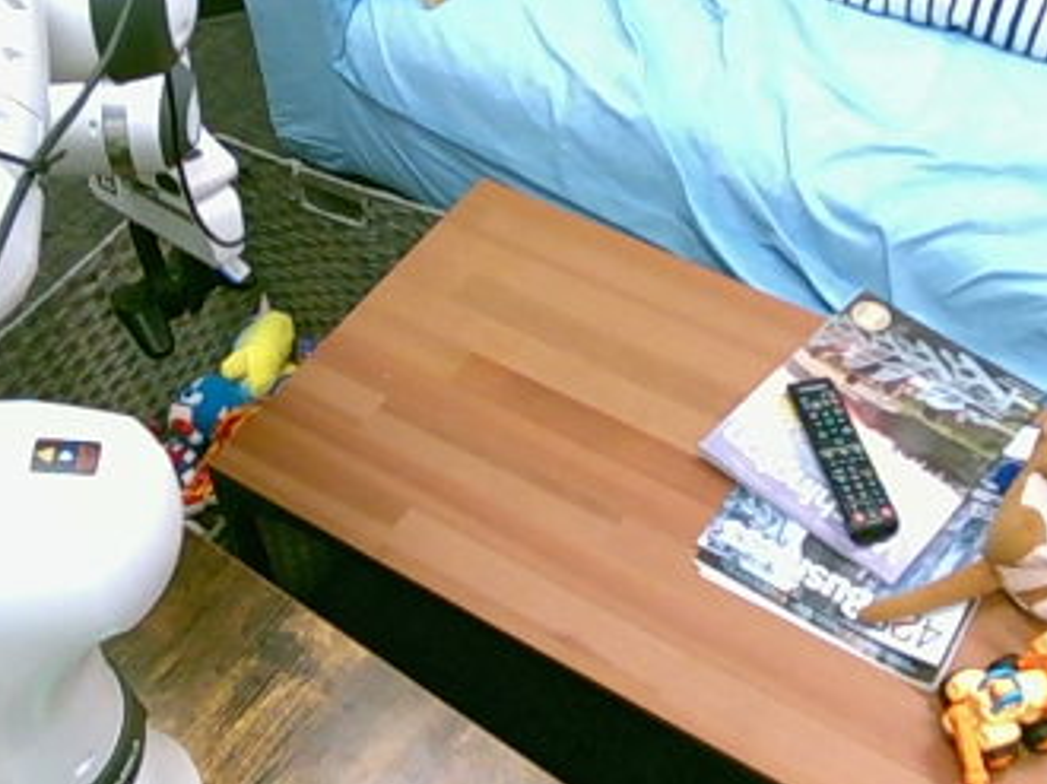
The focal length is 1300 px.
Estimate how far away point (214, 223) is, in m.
1.239
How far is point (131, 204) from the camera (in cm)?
130.9
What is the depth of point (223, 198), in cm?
124.5
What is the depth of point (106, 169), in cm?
112.1
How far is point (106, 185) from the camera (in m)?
1.321
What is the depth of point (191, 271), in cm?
132.0
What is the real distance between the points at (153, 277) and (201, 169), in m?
0.204
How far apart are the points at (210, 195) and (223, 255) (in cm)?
6.1
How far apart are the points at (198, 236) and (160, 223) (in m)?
0.058
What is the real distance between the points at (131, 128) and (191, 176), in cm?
12.2
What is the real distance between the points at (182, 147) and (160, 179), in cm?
10.8
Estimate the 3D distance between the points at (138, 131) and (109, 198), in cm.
25.1
